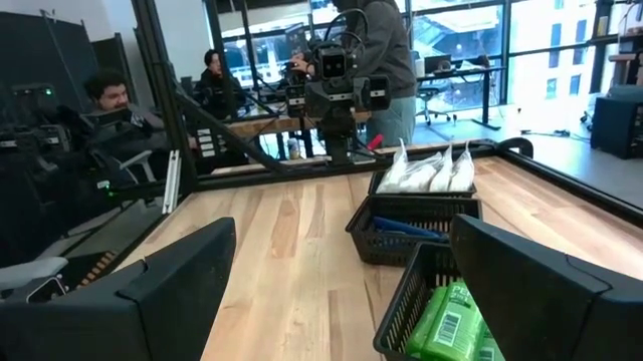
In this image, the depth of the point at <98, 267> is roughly 2.21 m.
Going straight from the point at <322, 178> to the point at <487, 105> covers 4.38 m.
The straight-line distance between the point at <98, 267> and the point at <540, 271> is 2.70 m.
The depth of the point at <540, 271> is 0.07 m.
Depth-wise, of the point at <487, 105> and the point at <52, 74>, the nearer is the point at <52, 74>.
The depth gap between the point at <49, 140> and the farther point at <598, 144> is 2.42 m.
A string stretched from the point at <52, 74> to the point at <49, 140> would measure 2.74 m.
